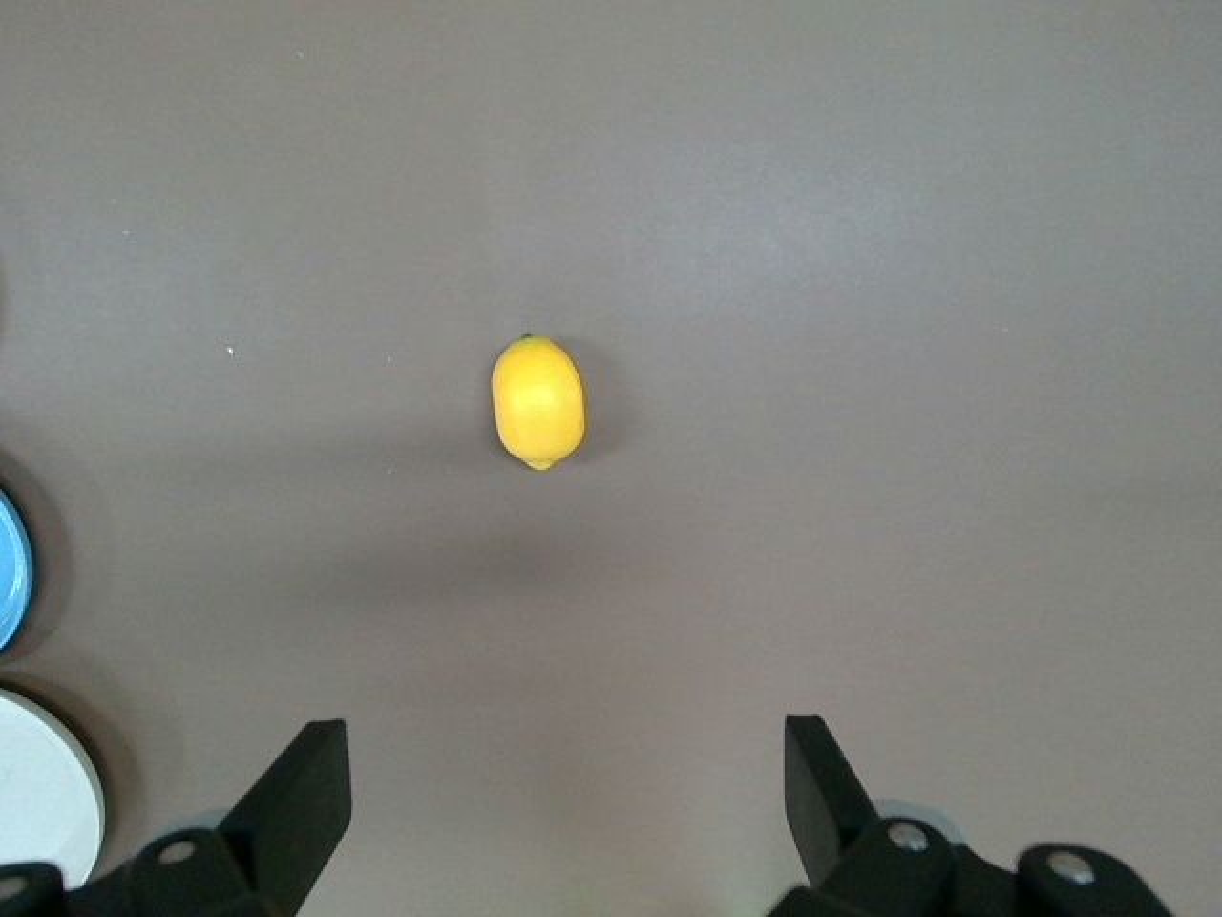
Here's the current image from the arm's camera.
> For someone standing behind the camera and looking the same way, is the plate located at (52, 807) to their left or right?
Left
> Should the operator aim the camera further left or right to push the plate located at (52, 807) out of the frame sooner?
Right
